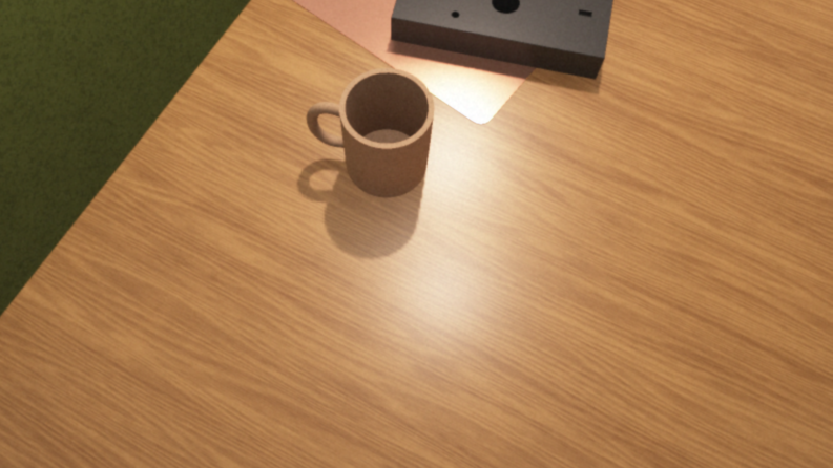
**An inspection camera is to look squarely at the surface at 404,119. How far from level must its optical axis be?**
1°

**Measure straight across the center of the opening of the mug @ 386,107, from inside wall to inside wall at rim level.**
7 cm

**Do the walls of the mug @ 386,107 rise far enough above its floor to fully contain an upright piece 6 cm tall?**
Yes

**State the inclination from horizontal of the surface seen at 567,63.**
90°

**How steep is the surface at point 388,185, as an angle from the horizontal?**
89°

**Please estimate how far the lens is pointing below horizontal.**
66°

